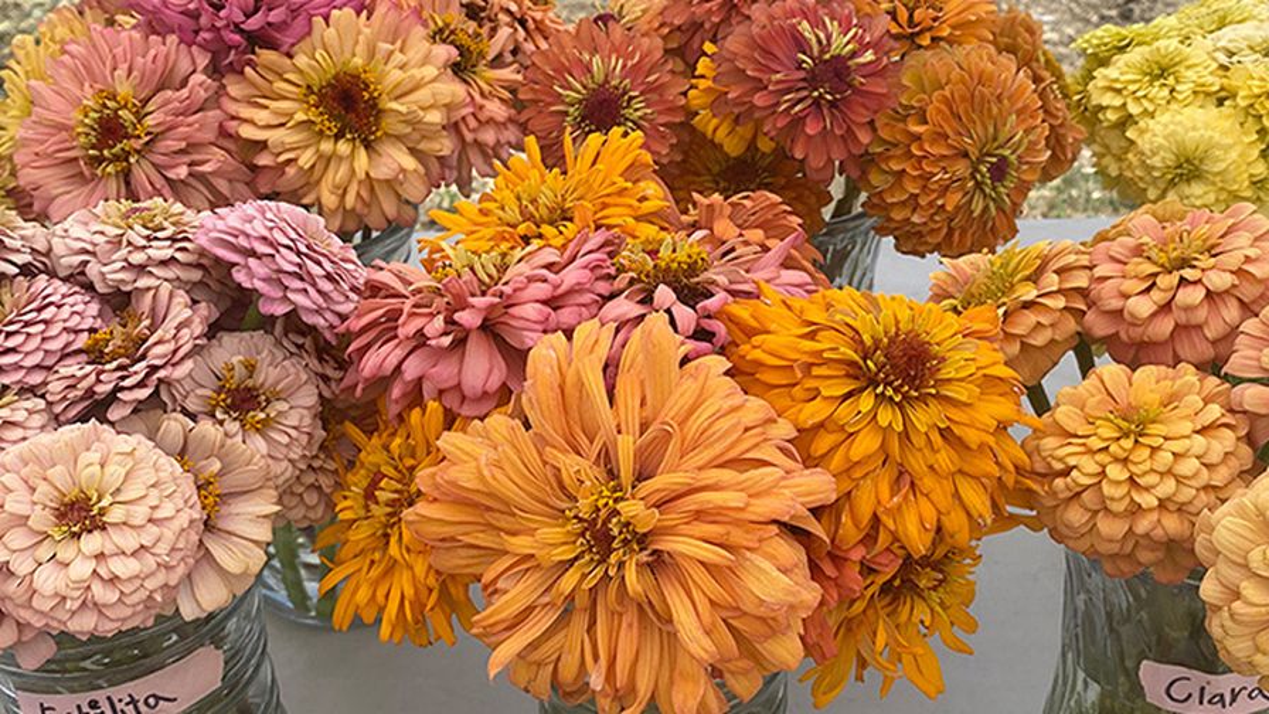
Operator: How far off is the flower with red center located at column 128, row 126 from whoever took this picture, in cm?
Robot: Estimated at 77 centimetres.
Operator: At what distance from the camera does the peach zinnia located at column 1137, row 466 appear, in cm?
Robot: Roughly 62 centimetres from the viewpoint.
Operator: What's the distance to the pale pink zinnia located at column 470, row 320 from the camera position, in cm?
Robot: 64 centimetres.
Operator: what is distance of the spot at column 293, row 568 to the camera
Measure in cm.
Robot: The depth is 88 centimetres.
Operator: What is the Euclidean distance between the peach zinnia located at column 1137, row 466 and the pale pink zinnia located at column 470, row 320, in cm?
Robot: It's about 22 centimetres.
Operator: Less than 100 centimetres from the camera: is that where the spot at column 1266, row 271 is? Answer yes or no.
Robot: yes
